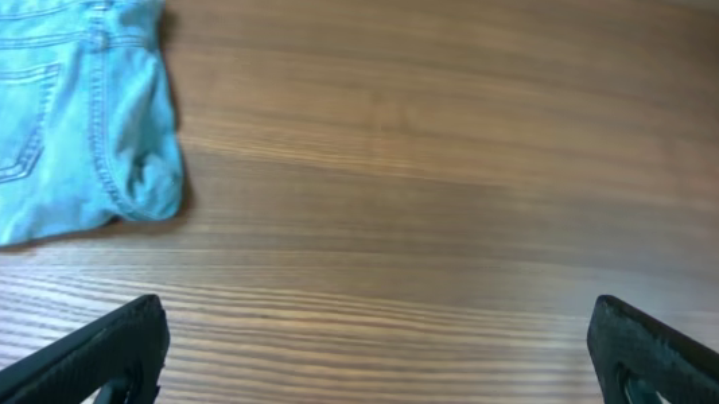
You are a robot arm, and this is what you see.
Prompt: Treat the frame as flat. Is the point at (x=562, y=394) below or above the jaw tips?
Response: below

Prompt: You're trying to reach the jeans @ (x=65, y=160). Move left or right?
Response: left

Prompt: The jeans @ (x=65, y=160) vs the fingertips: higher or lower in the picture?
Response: higher

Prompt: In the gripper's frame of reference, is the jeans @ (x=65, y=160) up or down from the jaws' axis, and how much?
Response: 65 millimetres down

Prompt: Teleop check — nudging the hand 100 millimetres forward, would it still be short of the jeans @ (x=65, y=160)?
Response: yes

